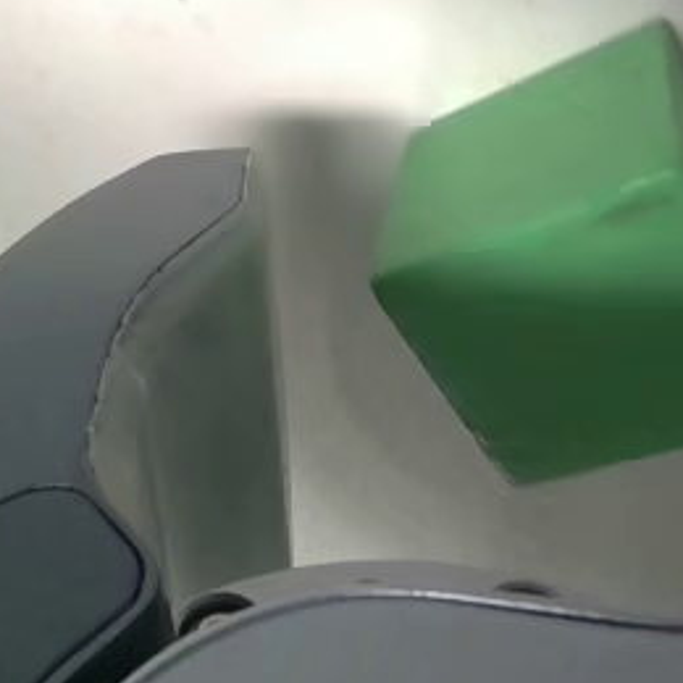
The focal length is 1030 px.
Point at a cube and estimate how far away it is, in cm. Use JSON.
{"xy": [592, 253], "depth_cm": 11.6}
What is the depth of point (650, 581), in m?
0.201
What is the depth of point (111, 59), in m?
0.165
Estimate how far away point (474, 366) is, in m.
0.127
